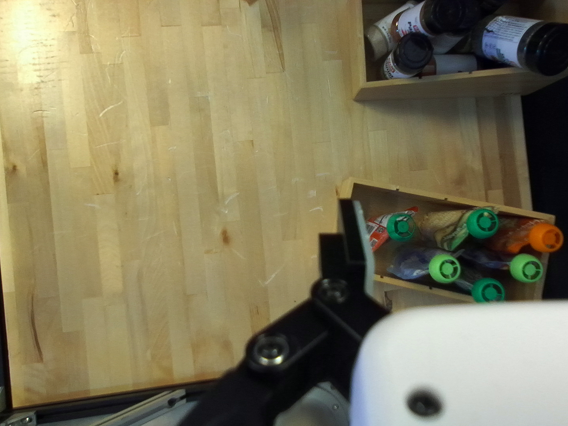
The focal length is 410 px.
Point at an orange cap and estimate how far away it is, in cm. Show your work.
Pixel: (546, 236)
Edges: (546, 223), (546, 252)
Span in the image = 252 − 223 = 29 px
Physical span ≈ 3.2 cm
Depth = focal length × physical span ÷ span in the image = 410 × 3.2 ÷ 29 = 45.2 cm
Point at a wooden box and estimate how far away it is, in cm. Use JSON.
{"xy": [383, 197], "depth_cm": 60.4}
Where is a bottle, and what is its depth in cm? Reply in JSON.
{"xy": [533, 45], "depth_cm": 45.4}
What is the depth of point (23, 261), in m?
0.566
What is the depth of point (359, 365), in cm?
8.6
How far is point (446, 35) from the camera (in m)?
0.530
